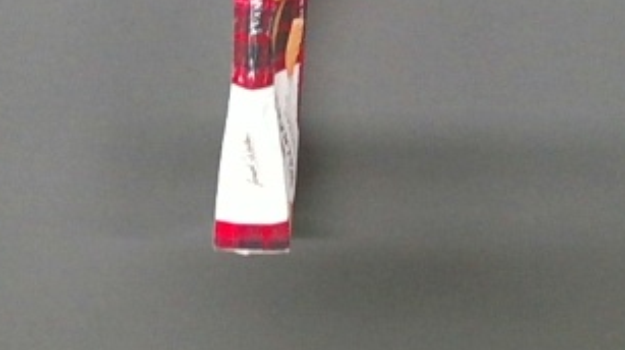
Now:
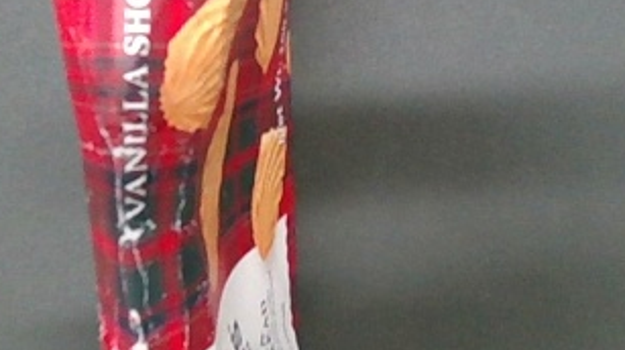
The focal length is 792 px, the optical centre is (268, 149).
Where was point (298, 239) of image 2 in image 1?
[305, 81]
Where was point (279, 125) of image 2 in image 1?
[303, 15]
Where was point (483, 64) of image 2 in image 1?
[406, 0]
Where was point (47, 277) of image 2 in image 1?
[174, 90]
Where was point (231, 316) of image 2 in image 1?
[280, 80]
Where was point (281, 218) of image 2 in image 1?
[299, 63]
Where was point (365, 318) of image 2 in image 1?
[335, 127]
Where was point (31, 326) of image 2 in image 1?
[162, 115]
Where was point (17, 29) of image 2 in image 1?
out of view
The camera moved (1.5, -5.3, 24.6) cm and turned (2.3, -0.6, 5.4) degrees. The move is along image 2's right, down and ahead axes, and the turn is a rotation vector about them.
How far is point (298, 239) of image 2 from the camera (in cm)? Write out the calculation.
Match in image 1: (305, 81)
Lens distortion: small
Corrected for the turn = (305, 81) rotated by (-2.3, 0.6, -5.4) degrees = (308, 109)
Parallax in y = 109 - 239 = -130 px
Pixels from centre = 109 - 149 = -40 px
Depth = (focal length * move down - pixels from centre * move ahead) / parallax = (792 * (-5.3) - (-40) * 24.6) / (-130) = (-4197.6 - (-984)) / (-130) = -3213.6 / (-130) = 24.7 cm
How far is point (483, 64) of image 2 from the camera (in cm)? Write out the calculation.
Match in image 1: (406, 0)
Lens distortion: small
Corrected for the turn = (406, 0) rotated by (-2.3, 0.6, -5.4) degrees = (400, 20)
Parallax in x = 400 - 483 = -83 px
Pixels from centre = 400 - 268 = 132 px
Depth = (focal length * move right - pixels from centre * move ahead) / parallax = (792 * 1.5 - 132 * 24.6) / (-83) = (1188 - 3247.2) / (-83) = -2059.2 / (-83) = 24.8 cm
